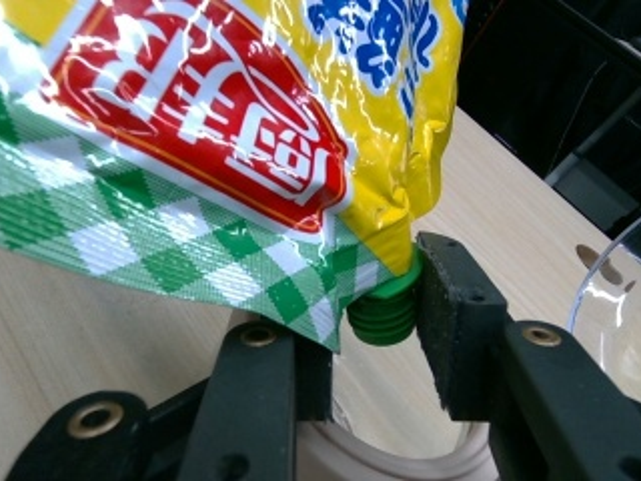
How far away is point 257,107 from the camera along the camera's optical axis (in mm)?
71

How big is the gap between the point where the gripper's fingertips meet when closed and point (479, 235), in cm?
27.6

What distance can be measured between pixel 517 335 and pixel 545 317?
287 millimetres

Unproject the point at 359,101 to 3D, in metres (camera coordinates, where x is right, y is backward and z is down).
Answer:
(0.006, -0.071, -0.023)

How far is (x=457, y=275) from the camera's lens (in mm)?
83

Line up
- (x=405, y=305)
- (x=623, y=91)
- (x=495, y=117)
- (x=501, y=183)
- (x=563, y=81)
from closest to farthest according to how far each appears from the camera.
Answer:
(x=405, y=305)
(x=501, y=183)
(x=623, y=91)
(x=563, y=81)
(x=495, y=117)

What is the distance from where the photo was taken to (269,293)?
67 millimetres

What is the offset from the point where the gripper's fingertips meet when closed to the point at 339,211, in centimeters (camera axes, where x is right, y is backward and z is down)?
(-1.0, 3.8, -1.1)

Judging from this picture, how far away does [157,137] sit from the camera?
0.071 m

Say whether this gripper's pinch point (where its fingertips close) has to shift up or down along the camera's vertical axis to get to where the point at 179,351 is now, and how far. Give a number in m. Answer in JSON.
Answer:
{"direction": "down", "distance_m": 0.041}

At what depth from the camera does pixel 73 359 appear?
16.9 cm

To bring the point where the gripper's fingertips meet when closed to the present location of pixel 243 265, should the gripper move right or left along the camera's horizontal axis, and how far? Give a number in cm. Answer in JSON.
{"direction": "left", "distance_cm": 2.5}

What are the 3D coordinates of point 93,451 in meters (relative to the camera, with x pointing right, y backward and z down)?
(-0.027, -0.053, 0.025)

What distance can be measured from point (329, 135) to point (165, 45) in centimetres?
3.0

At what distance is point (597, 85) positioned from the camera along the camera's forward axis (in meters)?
1.551

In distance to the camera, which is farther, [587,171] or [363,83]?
[587,171]

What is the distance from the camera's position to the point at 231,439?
5.1 cm

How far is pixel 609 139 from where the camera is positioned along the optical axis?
1460mm

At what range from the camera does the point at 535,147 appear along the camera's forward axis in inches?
71.49

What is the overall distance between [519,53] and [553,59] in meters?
0.153

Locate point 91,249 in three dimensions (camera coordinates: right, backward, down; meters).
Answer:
(-0.032, -0.062, 0.001)

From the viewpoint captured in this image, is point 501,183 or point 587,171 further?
point 587,171

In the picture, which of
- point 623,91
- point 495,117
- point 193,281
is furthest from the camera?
point 495,117

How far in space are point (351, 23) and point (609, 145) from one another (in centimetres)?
175.5

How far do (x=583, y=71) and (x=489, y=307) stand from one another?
6.293 ft

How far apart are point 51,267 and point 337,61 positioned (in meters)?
0.173
